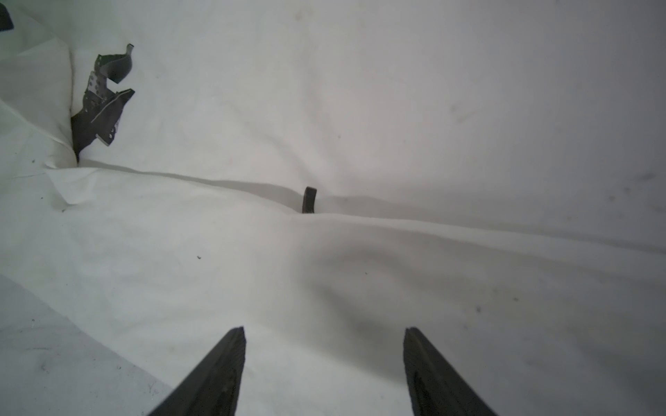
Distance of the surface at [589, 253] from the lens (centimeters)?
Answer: ~9.8 cm
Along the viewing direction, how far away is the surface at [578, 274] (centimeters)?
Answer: ~9.9 cm
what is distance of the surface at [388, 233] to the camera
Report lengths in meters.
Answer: ~0.124 m
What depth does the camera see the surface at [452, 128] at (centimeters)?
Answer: ~11.7 cm
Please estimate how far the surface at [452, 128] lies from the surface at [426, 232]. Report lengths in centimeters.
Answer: ~5.1 cm
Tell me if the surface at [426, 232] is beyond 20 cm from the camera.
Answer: no
